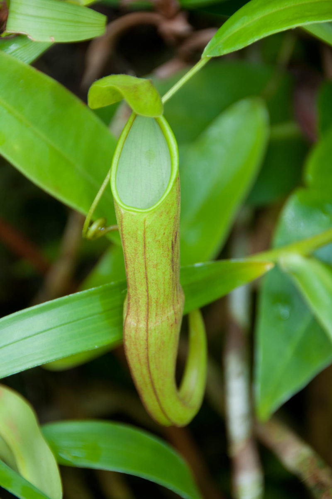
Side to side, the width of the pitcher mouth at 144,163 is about 2.5 cm.
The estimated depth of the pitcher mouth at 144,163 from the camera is 25.1 cm.
